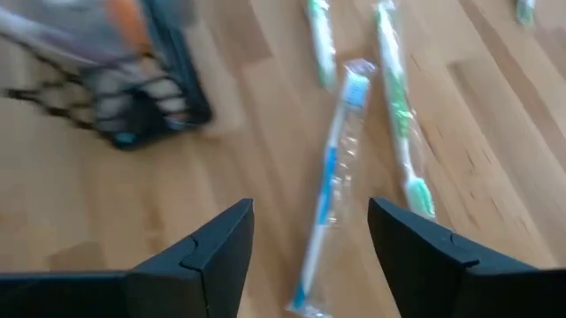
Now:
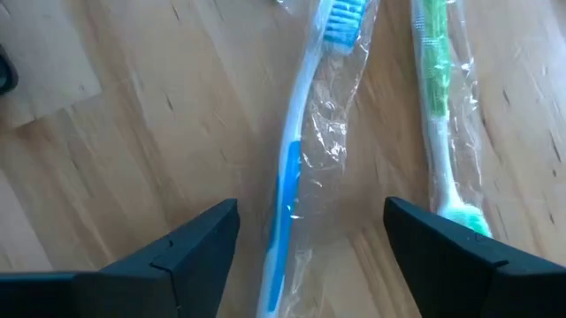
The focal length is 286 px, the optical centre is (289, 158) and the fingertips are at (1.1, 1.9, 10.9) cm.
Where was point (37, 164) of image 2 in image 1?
[217, 156]
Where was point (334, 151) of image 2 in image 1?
[352, 152]
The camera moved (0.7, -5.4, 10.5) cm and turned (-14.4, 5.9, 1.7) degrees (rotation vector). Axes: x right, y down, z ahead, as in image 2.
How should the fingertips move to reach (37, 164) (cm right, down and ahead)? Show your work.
In image 1: (217, 156)
Lens distortion: small
Corrected for the turn = (217, 156) rotated by (14.4, -5.9, -1.7) degrees = (180, 84)
Shift in x = 180 - 37 = 143 px
Pixels from centre = 180 - 289 = -109 px
Depth = (focal length * move right - pixels from centre * move ahead) / shift = (286 * 0.7 - (-109) * 10.5) / 143 = (200.2 - (-1144.5)) / 143 = 1344.7 / 143 = 9.4 cm
Right of the camera = (x - centre x) * depth / focal length = (37 - 289) * 9.4 / 286 = -8.3 cm
Down from the camera = (y - centre y) * depth / focal length = (164 - 158) * 9.4 / 286 = 0.2 cm
Offset = (right, down, depth) - fingertips = (-8.3, 0.2, 9.4) - (1.1, 1.9, 10.9) = (-9.4, -1.7, -1.5) cm
Between the fingers? no
